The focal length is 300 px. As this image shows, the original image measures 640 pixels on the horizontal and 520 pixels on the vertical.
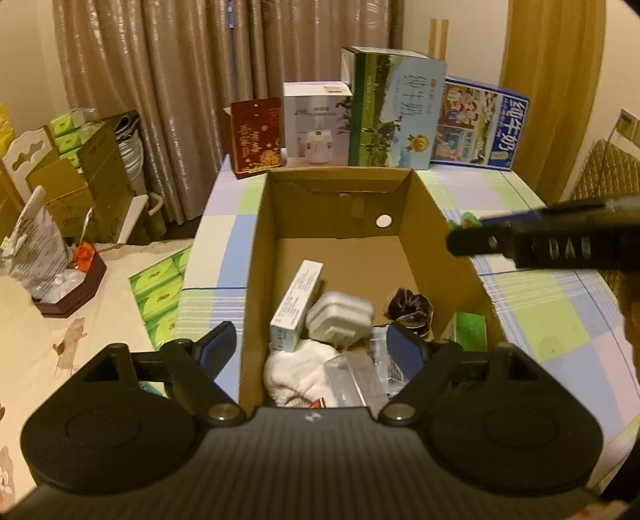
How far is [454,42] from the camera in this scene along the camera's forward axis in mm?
774

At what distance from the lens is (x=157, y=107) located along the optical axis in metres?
1.29

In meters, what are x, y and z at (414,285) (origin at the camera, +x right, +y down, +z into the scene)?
(0.150, 0.047, 0.420)

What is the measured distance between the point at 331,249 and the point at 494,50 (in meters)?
0.78

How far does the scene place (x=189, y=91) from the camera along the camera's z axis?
4.266 ft

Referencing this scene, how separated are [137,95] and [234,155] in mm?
1122

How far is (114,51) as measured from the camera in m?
1.03

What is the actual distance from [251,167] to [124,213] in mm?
835

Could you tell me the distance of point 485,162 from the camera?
69.1 centimetres

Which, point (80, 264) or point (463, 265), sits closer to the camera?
point (463, 265)

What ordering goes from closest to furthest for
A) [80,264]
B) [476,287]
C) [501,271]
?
1. [476,287]
2. [501,271]
3. [80,264]

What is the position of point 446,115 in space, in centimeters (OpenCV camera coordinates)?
(32.3, -33.3, 61.4)

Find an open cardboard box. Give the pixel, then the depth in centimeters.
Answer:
(435,223), 34.9 centimeters

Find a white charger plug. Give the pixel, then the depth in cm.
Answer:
[340, 320], 29.9 cm

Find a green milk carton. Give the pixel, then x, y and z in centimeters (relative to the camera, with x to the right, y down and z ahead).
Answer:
(395, 112), at (17.8, -30.0, 56.8)

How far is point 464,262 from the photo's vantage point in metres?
0.28

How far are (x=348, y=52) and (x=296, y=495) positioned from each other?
0.67 metres

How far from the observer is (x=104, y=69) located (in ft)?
3.58

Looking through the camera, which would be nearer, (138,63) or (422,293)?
(422,293)

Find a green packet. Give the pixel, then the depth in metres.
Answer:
[468,332], 0.226 metres

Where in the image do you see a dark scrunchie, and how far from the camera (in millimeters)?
(409, 308), 352 millimeters

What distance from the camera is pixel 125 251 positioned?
2.858 ft

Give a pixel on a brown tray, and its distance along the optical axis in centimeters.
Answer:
(72, 284), 68.5 centimeters
